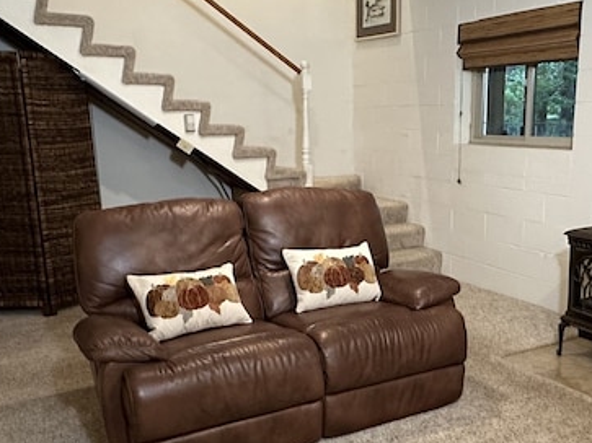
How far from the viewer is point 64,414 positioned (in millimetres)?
3075

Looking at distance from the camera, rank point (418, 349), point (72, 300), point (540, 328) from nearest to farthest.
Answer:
point (418, 349), point (540, 328), point (72, 300)

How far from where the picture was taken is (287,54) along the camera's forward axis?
588 cm

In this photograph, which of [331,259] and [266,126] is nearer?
[331,259]

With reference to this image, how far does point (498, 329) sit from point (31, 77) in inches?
132

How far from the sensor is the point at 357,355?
2.64 metres

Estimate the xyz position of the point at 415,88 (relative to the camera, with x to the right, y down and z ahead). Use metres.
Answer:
(0.95, -1.05, 5.25)

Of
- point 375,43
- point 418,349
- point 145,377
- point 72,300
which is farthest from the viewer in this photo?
point 375,43

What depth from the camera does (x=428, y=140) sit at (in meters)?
5.15

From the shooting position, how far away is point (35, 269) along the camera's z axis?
4627mm

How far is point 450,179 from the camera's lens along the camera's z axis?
16.3 ft

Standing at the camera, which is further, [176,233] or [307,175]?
[307,175]

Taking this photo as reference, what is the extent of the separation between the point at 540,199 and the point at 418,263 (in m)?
1.09

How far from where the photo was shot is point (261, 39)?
5.48m

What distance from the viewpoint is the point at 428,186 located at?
205 inches

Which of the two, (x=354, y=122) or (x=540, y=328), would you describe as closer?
(x=540, y=328)

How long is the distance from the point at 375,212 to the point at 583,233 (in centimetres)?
108

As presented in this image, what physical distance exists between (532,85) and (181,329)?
2927mm

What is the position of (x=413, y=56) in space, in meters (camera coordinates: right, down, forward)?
(0.93, -1.30, 5.24)

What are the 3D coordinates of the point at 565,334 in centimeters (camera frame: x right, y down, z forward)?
(160, 67, 377)

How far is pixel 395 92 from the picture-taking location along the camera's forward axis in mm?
5483

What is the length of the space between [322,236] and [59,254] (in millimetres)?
2238

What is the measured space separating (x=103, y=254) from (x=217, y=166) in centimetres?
220
